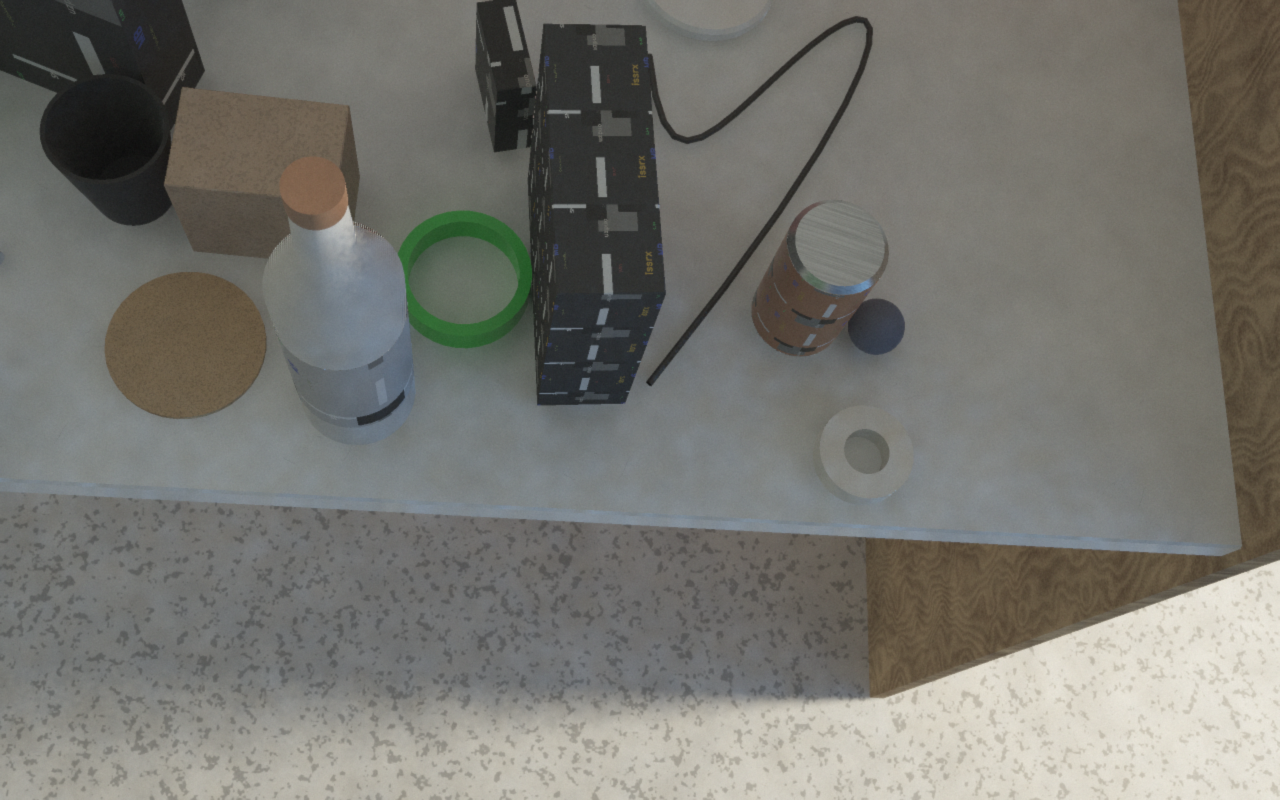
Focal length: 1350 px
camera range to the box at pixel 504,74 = 90 cm.
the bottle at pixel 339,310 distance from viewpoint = 71 cm.
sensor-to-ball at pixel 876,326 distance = 93 cm.
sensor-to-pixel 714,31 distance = 102 cm.
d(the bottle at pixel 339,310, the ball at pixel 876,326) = 39 cm.
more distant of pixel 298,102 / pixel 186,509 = Pixel 186,509.
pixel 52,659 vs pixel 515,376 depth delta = 78 cm.
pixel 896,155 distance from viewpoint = 102 cm.
